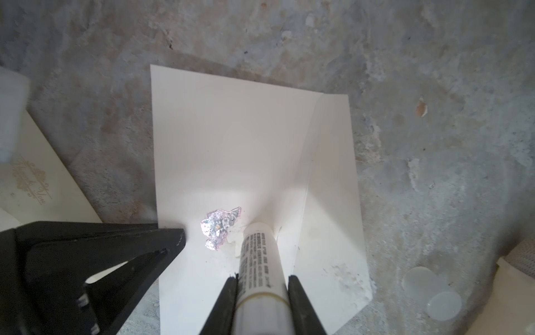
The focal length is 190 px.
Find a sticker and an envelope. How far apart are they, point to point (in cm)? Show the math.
Sticker: at (219, 227), depth ≈ 15.0 cm
Envelope: at (231, 131), depth ≈ 13.3 cm
Difference across the image ≈ 6.9 cm
Depth difference = 15.0 - 13.3 = 1.7 cm
Straight-line distance = √(difference across the image² + depth difference²) = √(6.9² + 1.7²) = 7.1 cm
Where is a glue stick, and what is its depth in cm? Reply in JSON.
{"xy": [257, 261], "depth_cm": 9.7}
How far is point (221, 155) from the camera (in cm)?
13.7
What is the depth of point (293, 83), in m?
0.127
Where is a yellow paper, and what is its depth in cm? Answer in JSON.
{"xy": [43, 197], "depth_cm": 14.3}
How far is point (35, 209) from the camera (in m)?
0.144
